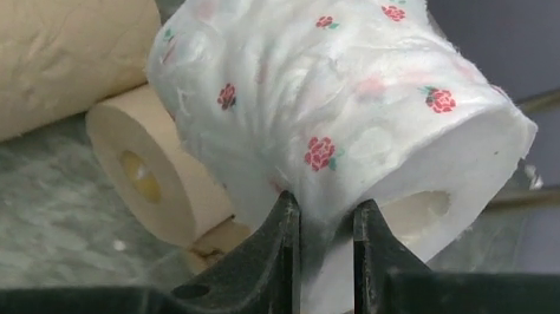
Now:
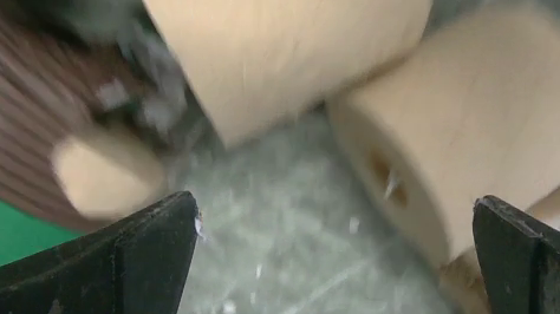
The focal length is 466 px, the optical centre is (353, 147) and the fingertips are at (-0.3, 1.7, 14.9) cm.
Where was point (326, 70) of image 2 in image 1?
[78, 68]
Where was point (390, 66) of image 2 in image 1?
[136, 80]
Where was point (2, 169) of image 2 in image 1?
out of view
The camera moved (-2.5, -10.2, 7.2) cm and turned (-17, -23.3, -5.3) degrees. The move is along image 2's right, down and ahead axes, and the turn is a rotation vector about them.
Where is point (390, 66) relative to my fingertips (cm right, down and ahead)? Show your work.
In image 1: (136, 80)
Lens distortion: small
Corrected for the turn = (136, 80) rotated by (17, 23.3, 5.3) degrees = (344, -71)
Parallax in y = -71 - 66 = -137 px
Pixels from centre = -71 - 147 = -218 px
Depth = (focal length * move down - pixels from centre * move ahead) / parallax = (466 * (-10.2) - (-218) * 7.2) / (-137) = (-4753.2 - (-1569.6)) / (-137) = -3183.6 / (-137) = 23.2 cm
Right of the camera = (x - centre x) * depth / focal length = (390 - 353) * 23.2 / 466 = 1.8 cm
Down from the camera = (y - centre y) * depth / focal length = (66 - 147) * 23.2 / 466 = -4.0 cm
Offset = (right, down, depth) - fingertips = (1.8, -4.0, 23.2) - (-0.3, 1.7, 14.9) = (2.1, -5.7, 8.3) cm
Would the fingertips close on that exact spot? no
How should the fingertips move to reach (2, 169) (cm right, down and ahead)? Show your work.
In image 1: out of view, so can't triangulate
Depth ~ 15.3 cm
Right of the camera ~ -11.7 cm
Down from the camera ~ 0.7 cm
Offset = (right, down, depth) - fingertips = (-11.7, 0.7, 15.3) - (-0.3, 1.7, 14.9) = (-11.4, -1.0, 0.4) cm
Would the fingertips close on that exact spot? no
